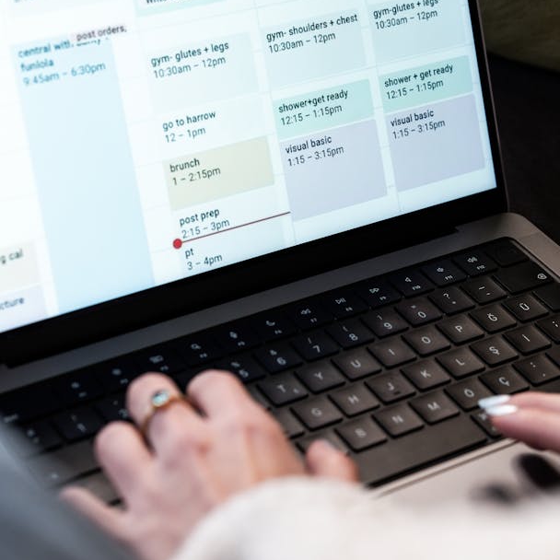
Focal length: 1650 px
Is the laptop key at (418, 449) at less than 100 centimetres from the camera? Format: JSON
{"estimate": true}
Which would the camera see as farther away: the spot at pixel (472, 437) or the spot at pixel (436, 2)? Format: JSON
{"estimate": "spot at pixel (436, 2)"}
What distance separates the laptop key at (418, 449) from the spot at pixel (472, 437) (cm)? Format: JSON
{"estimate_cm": 2.3}
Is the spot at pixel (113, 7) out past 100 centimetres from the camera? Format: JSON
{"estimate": false}
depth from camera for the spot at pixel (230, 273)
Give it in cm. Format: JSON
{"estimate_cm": 71.7}
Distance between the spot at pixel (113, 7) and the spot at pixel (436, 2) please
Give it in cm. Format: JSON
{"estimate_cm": 15.6}
